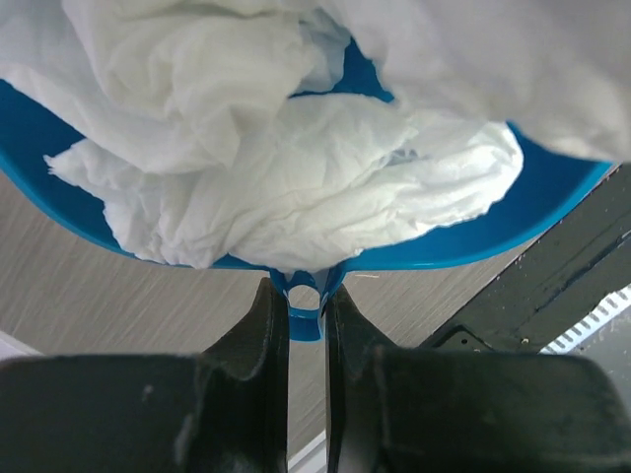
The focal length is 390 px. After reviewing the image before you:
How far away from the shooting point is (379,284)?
39.5 cm

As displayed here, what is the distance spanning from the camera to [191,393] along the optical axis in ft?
0.11

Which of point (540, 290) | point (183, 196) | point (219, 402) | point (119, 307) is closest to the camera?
point (219, 402)

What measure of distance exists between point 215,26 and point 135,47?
1.4 cm

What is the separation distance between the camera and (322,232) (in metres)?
0.09

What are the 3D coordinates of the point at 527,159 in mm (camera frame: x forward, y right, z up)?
(89, 49, 18)

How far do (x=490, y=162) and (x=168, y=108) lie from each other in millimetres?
64

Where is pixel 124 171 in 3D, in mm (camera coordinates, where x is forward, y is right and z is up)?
(88, -44, 15)

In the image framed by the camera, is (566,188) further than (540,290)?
No

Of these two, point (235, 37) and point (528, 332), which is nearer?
point (235, 37)

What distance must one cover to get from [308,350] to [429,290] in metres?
0.15

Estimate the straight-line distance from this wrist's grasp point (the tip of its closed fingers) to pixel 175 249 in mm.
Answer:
64

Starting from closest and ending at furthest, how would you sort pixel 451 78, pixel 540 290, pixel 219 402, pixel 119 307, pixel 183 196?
1. pixel 219 402
2. pixel 451 78
3. pixel 183 196
4. pixel 540 290
5. pixel 119 307

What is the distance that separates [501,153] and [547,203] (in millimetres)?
17

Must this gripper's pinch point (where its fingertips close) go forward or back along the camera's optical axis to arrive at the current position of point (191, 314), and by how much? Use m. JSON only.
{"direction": "forward", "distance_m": 0.267}

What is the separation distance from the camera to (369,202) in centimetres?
8.3

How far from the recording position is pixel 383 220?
0.282 ft

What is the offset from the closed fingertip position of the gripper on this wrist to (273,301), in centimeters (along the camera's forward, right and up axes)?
(-3.6, -0.9, 0.0)

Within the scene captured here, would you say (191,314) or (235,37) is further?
(191,314)

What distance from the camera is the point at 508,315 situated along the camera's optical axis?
402 mm

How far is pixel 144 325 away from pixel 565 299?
44.6cm

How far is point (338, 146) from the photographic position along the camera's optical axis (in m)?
0.08

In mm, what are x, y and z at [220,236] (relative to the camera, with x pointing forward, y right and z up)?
(91, -23, 0)

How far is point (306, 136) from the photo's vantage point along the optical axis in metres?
0.08

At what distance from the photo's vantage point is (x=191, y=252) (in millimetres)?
96

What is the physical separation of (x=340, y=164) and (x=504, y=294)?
1.225 ft

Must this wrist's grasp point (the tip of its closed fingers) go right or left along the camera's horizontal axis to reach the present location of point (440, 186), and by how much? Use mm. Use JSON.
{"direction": "right", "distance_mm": 29}
